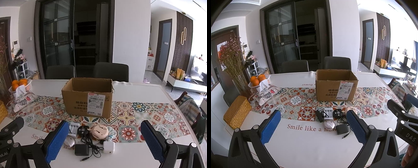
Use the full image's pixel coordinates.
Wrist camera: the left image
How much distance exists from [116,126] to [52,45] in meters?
1.915

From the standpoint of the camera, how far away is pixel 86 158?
0.272 m

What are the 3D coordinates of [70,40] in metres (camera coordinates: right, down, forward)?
(-0.605, -0.820, 1.588)

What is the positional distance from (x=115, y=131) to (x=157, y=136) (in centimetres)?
36.5

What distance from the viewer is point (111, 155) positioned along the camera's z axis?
0.292 metres

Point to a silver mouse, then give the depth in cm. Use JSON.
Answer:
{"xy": [70, 142], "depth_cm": 31.0}

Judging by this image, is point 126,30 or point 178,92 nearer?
point 126,30

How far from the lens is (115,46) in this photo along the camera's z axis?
1.498 meters

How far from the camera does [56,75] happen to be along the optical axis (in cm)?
95.1

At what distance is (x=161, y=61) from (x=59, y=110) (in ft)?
12.906

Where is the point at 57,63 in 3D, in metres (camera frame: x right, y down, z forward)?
(-0.972, -0.451, 1.845)

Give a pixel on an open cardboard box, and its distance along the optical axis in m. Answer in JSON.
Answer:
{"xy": [88, 99], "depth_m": 0.419}

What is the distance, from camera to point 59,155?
10.81 inches

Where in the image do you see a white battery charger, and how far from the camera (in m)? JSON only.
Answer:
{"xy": [74, 127], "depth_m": 0.404}

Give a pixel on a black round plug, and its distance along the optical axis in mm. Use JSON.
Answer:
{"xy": [82, 130], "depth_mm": 369}

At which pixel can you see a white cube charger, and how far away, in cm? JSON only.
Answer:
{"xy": [108, 146], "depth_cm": 30.1}

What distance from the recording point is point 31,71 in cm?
167.1

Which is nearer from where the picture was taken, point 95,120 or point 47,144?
point 47,144

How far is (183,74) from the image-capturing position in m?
1.925

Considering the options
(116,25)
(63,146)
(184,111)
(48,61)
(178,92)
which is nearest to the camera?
(63,146)

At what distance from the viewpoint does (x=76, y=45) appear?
3241mm
